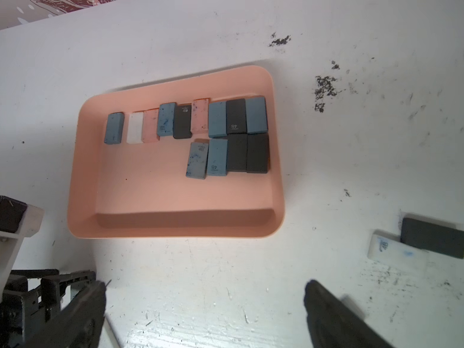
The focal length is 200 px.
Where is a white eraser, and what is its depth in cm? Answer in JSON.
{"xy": [390, 252], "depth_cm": 20.0}
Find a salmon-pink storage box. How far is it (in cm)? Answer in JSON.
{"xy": [134, 196], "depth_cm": 28.9}
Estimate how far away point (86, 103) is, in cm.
29.1
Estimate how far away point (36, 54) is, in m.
0.406
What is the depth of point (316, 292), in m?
0.086
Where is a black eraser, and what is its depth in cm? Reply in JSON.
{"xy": [428, 236], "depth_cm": 19.6}
